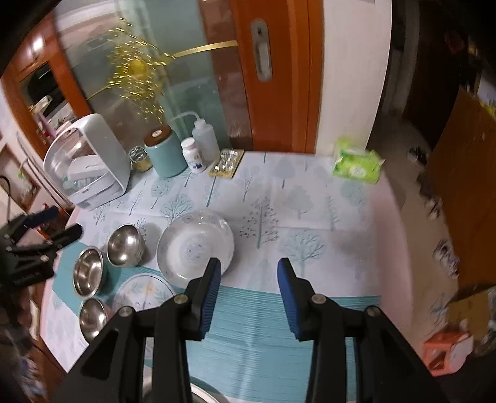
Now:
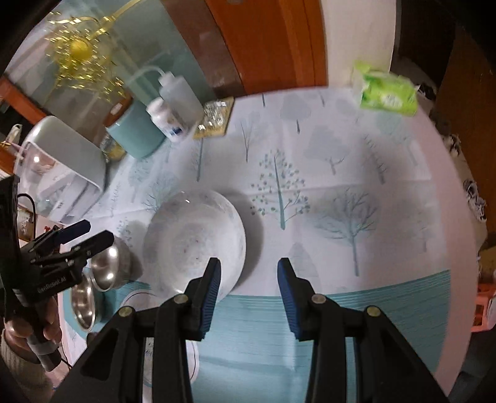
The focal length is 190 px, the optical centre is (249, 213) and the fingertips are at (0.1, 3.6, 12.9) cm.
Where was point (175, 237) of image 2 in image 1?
[184, 240]
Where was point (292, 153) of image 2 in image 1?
[274, 201]
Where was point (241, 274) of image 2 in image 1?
[224, 272]
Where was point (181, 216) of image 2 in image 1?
[192, 227]
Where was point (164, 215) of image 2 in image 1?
[179, 224]
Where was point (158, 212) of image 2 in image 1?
[175, 221]
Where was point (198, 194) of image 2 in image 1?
[207, 215]
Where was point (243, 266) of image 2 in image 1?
[227, 267]
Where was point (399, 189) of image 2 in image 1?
[344, 235]
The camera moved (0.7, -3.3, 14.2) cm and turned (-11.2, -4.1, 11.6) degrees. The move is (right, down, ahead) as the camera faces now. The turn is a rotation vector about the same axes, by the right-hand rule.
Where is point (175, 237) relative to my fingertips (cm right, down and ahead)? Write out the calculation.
In image 1: (184, 240)
Lens distortion: small
Without the rotation = (184, 240) rotated by (11.2, 4.1, -11.6) degrees = (202, 213)
Shift in x = 202 - 175 = 27 px
Pixels from centre = 202 - 249 = -47 px
Depth = (focal length * move right - pixels from centre * move ahead) / shift = (190 * 0.7 - (-47) * 14.2) / 27 = (133 - (-667.4)) / 27 = 800.4 / 27 = 29.6 cm
Right of the camera: about -12.1 cm
Down from the camera: about 4.0 cm
Offset = (right, down, depth) - fingertips = (-12.1, 4.0, 29.6) - (0.1, 3.6, 12.9) = (-12.2, 0.4, 16.7) cm
Between the fingers? no
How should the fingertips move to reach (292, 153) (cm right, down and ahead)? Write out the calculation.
In image 1: (274, 201)
Lens distortion: too large to triangulate
Depth: about 28.5 cm
Right of the camera: about 6.9 cm
Down from the camera: about -9.5 cm
Offset = (right, down, depth) - fingertips = (6.9, -9.5, 28.5) - (0.1, 3.6, 12.9) = (6.8, -13.1, 15.6) cm
Between the fingers? no
